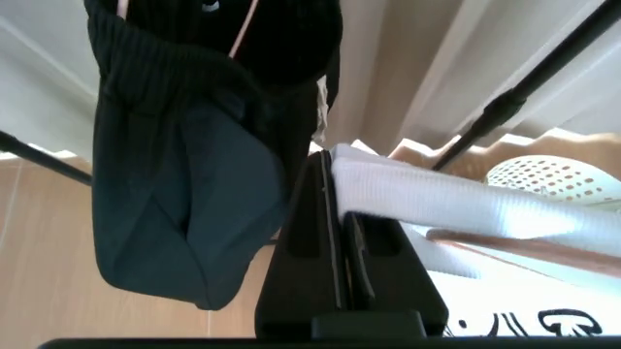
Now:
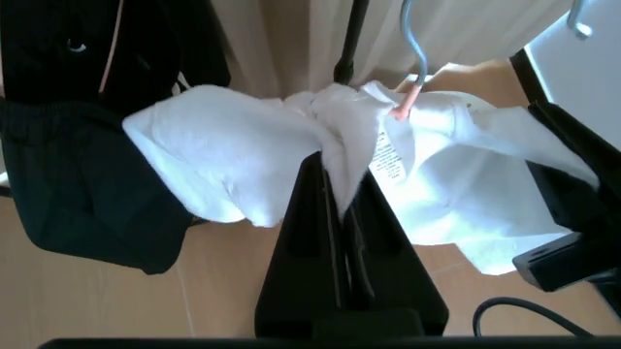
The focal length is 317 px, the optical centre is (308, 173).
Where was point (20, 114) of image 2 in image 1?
[131, 61]
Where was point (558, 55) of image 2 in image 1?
out of view
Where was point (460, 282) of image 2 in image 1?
out of view
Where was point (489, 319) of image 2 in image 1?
out of view
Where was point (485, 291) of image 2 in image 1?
out of view
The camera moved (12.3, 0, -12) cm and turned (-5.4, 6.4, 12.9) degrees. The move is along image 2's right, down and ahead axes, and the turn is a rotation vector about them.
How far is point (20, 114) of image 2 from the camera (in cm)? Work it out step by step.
In image 1: (131, 61)
Lens distortion: small
With the camera's turn undone = (131, 61) rotated by (5.4, -6.4, -12.9) degrees = (47, 68)
Shift in y = 68 - 114 = -46 px
Pixels from centre = 68 - 173 = -105 px
Depth = (focal length * move down - pixels from centre * move ahead) / shift = (317 * 0 - (-105) * (-12)) / (-46) = (0 - 1260) / (-46) = -1260 / (-46) = 27.4 cm
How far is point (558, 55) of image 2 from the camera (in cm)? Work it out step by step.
In image 1: out of view, so can't triangulate
Depth by eye ~ 104.8 cm
